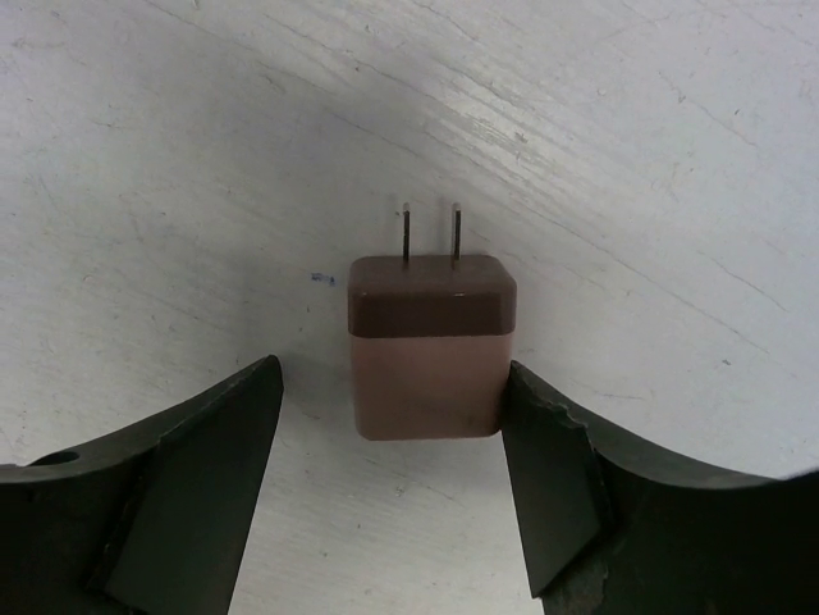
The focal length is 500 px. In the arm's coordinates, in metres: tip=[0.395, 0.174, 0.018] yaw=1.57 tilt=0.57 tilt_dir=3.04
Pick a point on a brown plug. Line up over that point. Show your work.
Brown plug: at (430, 323)
Spot straight below the gripper: (388, 370)
Gap right in the image ≈ 0.009 m
Gap up in the image ≈ 0.022 m
Image right, in the arm's axes = (cos(yaw), sin(yaw)) = (cos(1.57), sin(1.57)) = (0.001, 1.000)
Image up, in the arm's axes = (-sin(yaw), cos(yaw)) = (-1.000, 0.001)
Move = gap right * image right + gap up * image up = 0.009 * (0.001, 1.000) + 0.022 * (-1.000, 0.001) = (-0.022, 0.009) m
New position = tip + move = (0.395, 0.174) + (-0.022, 0.009) = (0.373, 0.183) m
Distance to move = sqrt((-0.022)^2 + 0.009^2) = 0.024 m
Lined up before the move (within 0.02 m)? 0.024 >= 0.02, so no
